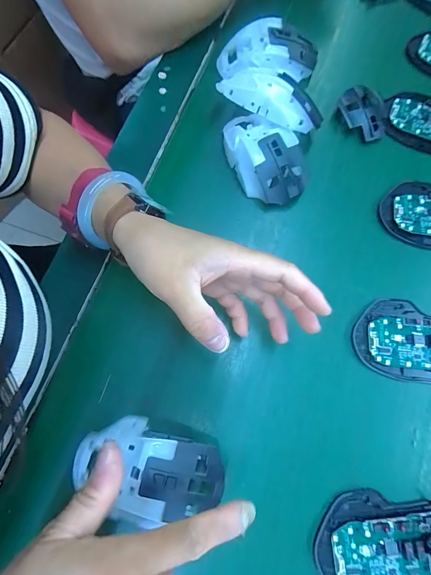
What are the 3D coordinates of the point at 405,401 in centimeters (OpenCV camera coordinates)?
(17.6, 10.5, 28.0)

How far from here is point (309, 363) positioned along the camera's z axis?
29.3 centimetres

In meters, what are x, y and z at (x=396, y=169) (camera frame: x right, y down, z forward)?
(0.205, -0.133, 0.342)

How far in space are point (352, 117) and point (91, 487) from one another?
413 millimetres

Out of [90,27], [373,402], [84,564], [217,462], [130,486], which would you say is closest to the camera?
[84,564]

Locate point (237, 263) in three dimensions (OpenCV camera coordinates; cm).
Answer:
(1.5, -1.6, 20.3)

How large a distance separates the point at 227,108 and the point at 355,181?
16.5 cm

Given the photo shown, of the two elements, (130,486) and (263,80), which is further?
(263,80)

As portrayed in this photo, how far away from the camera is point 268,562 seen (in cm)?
24.9

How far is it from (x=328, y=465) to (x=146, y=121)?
451 mm

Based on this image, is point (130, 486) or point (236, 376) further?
point (236, 376)

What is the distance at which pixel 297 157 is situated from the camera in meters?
0.307

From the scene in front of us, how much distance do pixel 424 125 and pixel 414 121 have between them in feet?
0.036

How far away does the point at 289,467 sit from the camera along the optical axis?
0.879 feet

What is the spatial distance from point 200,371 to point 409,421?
197 millimetres

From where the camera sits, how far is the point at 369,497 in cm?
25.7

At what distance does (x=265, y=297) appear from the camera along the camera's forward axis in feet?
0.817

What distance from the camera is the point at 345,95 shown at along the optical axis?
1.158 ft

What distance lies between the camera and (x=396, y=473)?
264 mm

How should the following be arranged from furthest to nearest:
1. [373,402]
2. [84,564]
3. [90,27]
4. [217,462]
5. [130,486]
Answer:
[90,27] → [373,402] → [217,462] → [130,486] → [84,564]

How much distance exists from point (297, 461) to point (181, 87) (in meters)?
0.420

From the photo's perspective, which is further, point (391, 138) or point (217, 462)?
point (391, 138)

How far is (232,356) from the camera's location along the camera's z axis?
287mm
